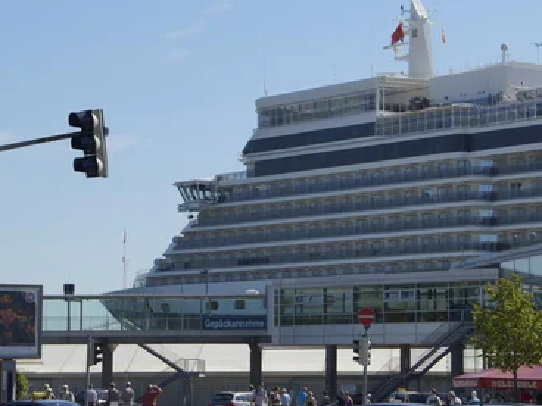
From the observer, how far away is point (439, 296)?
71.0 meters

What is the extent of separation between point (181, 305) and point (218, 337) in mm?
2608

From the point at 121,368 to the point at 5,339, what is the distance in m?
28.9

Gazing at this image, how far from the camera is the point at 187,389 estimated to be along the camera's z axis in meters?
72.9

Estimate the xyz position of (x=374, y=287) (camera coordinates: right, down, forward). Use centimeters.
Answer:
(523, 427, 7266)

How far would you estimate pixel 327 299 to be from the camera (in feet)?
242

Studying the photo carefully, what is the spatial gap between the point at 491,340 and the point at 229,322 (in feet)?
95.1

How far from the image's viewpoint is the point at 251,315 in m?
74.0

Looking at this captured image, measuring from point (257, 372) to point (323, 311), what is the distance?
477cm

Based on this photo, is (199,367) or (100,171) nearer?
(100,171)

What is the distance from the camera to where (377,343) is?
72460 mm

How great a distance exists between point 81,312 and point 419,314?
16688 millimetres

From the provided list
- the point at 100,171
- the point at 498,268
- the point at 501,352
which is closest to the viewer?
the point at 100,171

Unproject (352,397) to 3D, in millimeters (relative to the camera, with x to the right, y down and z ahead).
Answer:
(3675, 8778, 64879)

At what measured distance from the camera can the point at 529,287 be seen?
200 feet

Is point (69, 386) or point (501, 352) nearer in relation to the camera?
point (501, 352)

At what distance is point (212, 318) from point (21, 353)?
2378cm

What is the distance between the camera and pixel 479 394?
2324 inches

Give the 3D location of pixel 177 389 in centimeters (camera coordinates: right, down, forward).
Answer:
(-486, 969, 7535)

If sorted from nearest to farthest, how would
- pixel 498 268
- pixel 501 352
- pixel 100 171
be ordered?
pixel 100 171
pixel 501 352
pixel 498 268

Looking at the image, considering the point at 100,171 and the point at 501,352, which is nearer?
the point at 100,171

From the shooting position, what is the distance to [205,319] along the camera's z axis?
234 feet

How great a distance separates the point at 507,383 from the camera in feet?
139
